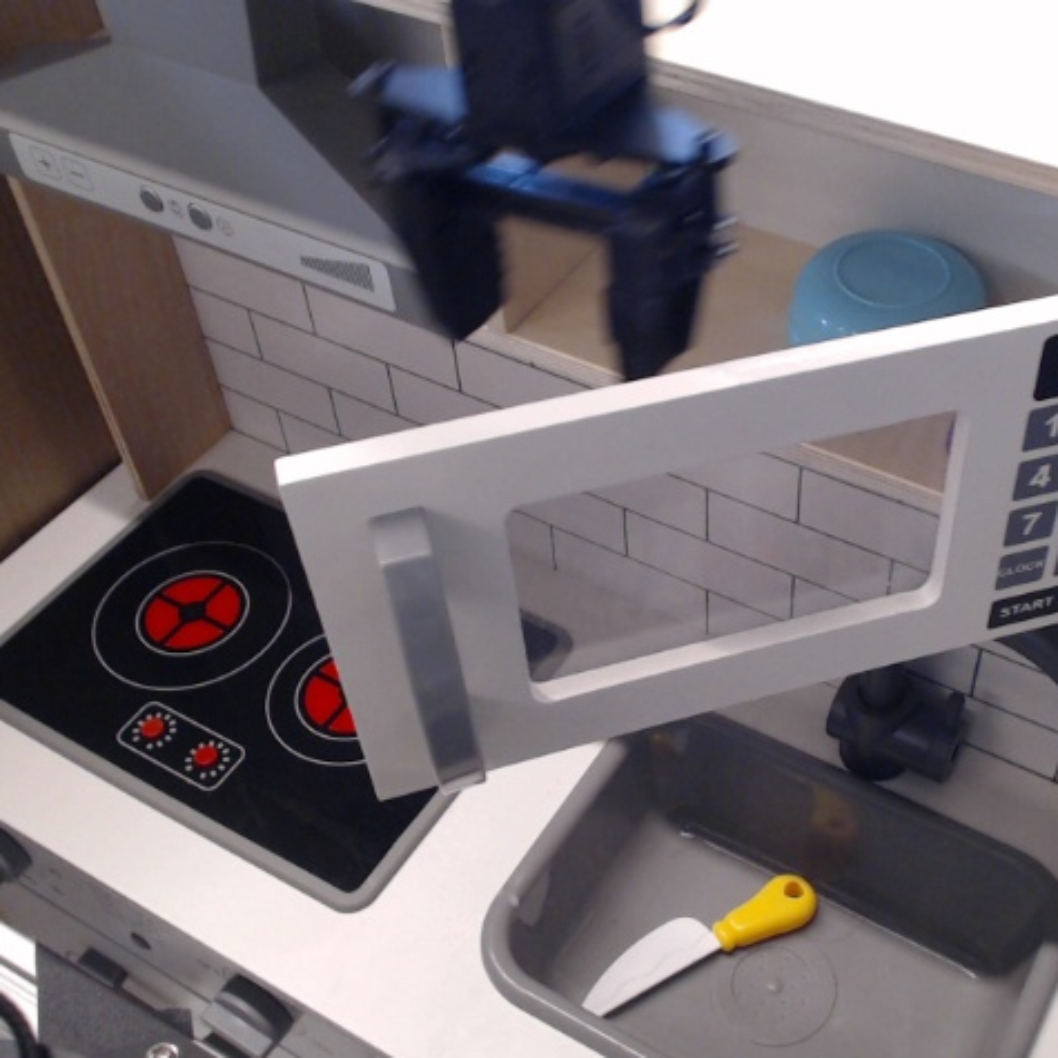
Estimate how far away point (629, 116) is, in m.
0.317
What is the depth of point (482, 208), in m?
0.343
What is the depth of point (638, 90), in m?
0.327
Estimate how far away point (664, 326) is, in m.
0.346
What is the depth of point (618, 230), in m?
0.312
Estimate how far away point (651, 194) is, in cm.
31.2
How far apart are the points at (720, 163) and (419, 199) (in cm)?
8.3
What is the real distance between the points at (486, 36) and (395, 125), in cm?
5.3
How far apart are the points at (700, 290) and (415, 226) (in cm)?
7.5
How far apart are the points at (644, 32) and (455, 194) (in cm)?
6.3
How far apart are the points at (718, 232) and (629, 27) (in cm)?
5.4
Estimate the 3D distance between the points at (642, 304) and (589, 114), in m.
0.045
